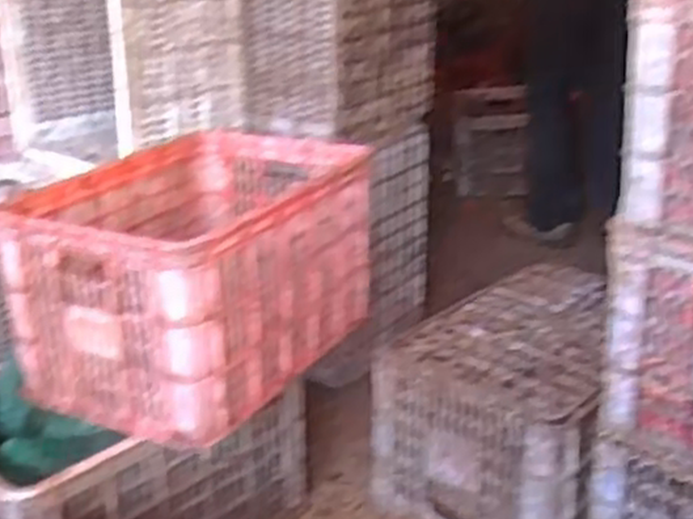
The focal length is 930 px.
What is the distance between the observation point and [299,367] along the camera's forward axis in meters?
1.38

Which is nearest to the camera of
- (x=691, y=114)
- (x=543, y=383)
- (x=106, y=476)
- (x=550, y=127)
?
(x=691, y=114)

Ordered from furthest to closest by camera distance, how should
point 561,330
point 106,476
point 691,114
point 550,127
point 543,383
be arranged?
point 550,127
point 561,330
point 543,383
point 106,476
point 691,114

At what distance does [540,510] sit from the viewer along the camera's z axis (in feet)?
4.38

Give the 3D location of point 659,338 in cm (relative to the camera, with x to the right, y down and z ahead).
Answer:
(38.2, 9.7, 115.7)

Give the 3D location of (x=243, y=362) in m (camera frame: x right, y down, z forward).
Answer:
(-0.138, 0.137, 1.234)

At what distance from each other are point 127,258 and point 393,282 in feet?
3.15

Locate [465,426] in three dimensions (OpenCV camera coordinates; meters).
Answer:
(0.174, 0.245, 1.373)

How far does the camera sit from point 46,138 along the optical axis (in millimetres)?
1780

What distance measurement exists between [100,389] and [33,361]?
12.7cm

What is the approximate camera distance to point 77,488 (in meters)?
1.17

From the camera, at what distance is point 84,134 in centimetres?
180.8

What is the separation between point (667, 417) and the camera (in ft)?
3.86

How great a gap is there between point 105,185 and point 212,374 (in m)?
0.43

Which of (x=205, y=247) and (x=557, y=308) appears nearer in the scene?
(x=205, y=247)

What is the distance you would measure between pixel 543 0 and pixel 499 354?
4.683ft

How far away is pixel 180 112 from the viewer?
1676 millimetres

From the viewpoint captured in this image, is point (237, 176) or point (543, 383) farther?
point (237, 176)

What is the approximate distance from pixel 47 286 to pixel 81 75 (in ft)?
2.31

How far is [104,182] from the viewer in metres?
1.43

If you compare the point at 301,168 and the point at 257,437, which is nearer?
the point at 257,437

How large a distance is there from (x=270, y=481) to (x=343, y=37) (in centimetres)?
79.8

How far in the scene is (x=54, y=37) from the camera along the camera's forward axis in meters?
1.76
